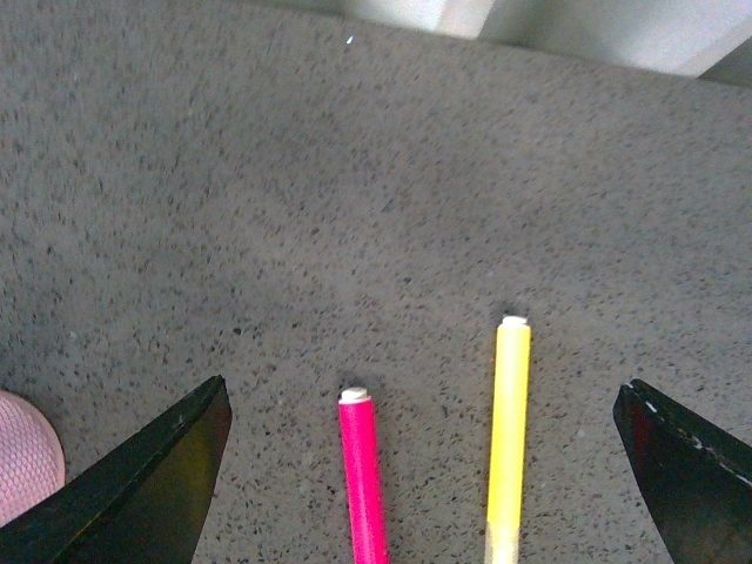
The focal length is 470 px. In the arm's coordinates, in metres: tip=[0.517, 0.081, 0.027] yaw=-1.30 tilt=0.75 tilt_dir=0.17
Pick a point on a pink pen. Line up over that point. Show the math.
Pink pen: pixel (356, 404)
Spot straight below the gripper: (368, 391)
Offset right in the picture ~ -0.006 m
Offset up in the picture ~ -0.006 m
Picture right, in the arm's axes = (cos(yaw), sin(yaw)) = (cos(-1.30), sin(-1.30)) = (0.267, -0.964)
Picture up, in the arm's axes = (-sin(yaw), cos(yaw)) = (0.964, 0.267)
Move = offset right * picture right + offset up * picture up = -0.006 * (0.267, -0.964) + (-0.006) * (0.964, 0.267) = (-0.007, 0.004) m
New position = tip + move = (0.517, 0.081) + (-0.007, 0.004) = (0.510, 0.085) m
Distance to move = sqrt((-0.007)**2 + 0.004**2) = 0.008 m
Lined up before the move (within 0.02 m)? 0.008 < 0.02, so yes
